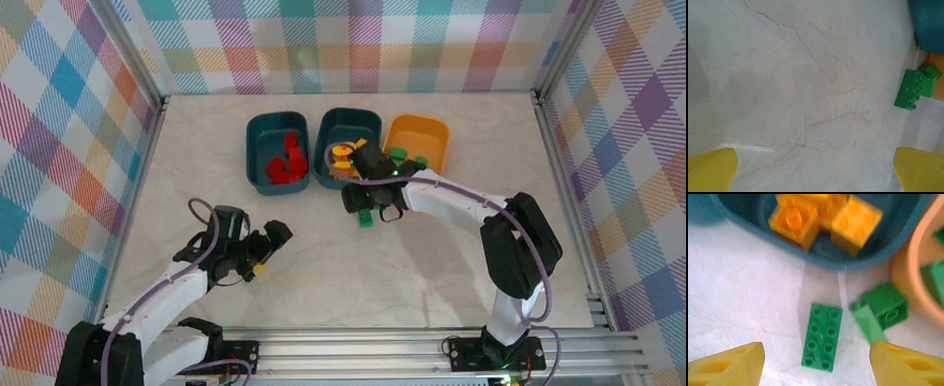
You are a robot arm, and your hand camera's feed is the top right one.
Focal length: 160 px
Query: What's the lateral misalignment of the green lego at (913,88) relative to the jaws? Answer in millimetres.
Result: right 157
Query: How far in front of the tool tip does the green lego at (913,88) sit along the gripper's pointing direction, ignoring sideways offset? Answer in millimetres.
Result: 157
